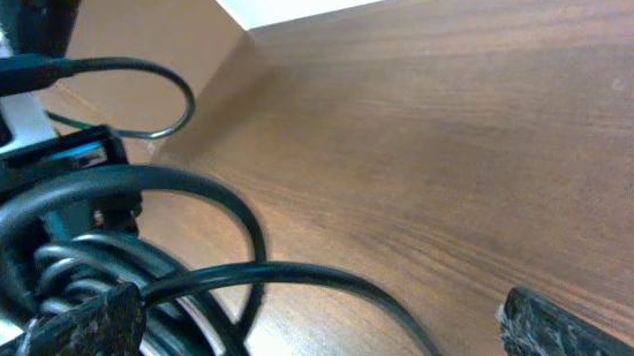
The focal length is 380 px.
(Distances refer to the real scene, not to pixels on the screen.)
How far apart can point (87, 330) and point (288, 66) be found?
0.733 m

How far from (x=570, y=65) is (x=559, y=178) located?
0.131 metres

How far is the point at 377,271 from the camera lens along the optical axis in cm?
37.5

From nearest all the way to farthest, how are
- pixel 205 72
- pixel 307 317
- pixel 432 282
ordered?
pixel 432 282, pixel 307 317, pixel 205 72

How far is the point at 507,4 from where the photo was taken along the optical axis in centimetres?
46.1

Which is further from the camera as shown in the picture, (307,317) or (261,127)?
(261,127)

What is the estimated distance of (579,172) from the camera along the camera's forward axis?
0.304 meters

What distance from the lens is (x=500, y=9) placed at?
46.5 cm

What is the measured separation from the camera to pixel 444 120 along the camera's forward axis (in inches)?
16.77

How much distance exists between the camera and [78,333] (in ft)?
0.232

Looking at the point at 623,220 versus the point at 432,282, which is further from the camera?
the point at 432,282

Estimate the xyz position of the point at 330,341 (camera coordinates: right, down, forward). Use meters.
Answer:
(0.013, 0.160, 0.367)

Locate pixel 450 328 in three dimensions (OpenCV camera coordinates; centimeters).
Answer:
(10.9, 12.3, 30.3)

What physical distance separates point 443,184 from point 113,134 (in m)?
0.301

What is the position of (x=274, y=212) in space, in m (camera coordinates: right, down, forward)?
(-0.059, 0.048, 0.529)

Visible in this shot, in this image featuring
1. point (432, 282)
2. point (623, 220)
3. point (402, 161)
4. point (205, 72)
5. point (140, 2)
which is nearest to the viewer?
point (623, 220)

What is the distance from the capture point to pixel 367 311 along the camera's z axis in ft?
1.175

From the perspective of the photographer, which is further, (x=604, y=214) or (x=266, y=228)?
(x=266, y=228)

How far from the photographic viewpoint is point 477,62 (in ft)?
1.446

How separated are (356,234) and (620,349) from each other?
356 mm

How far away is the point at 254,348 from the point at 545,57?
44.7 cm

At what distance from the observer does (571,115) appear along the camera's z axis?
334 millimetres

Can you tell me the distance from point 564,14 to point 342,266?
0.368 metres
